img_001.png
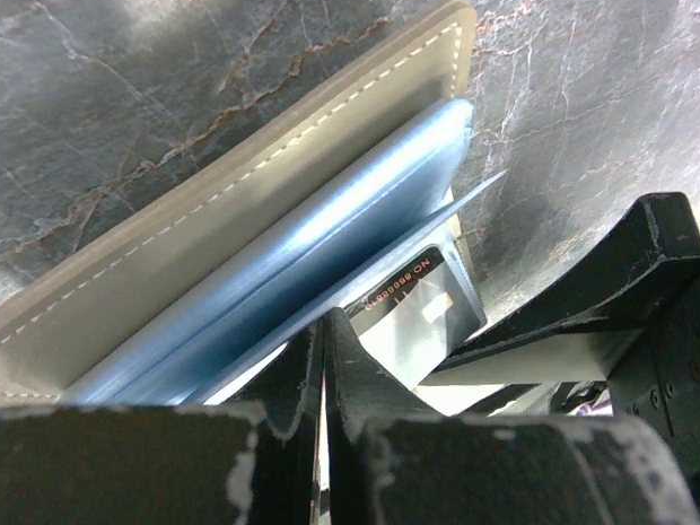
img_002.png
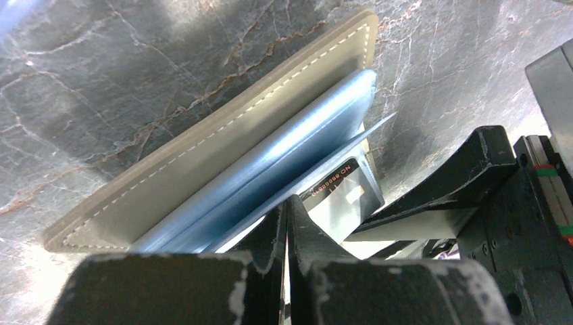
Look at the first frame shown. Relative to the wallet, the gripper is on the right.
